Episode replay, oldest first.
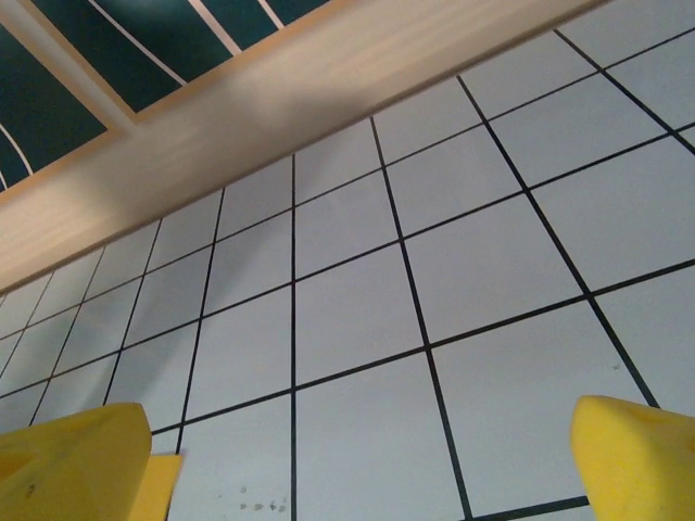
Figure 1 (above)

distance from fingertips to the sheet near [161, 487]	278 mm
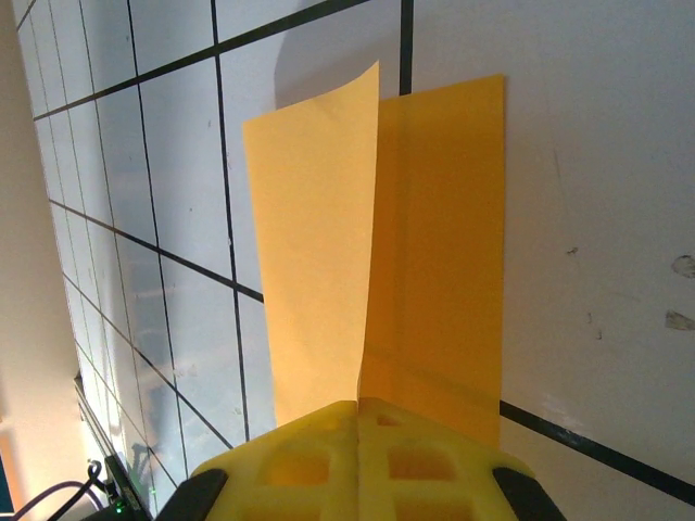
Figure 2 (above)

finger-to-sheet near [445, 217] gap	53 mm
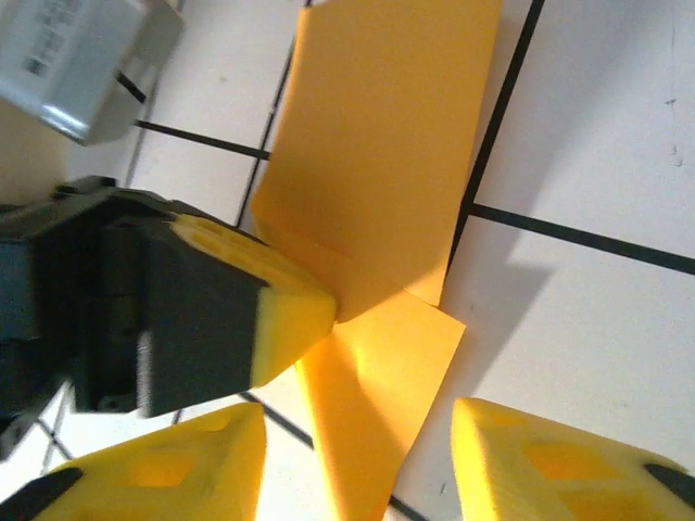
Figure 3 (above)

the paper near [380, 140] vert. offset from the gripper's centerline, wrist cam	up 43 mm
